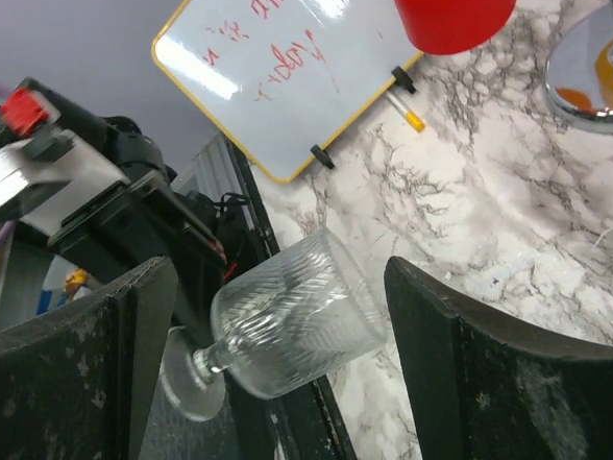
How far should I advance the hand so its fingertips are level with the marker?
33.8 centimeters

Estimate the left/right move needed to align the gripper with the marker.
right by 16.4 centimeters

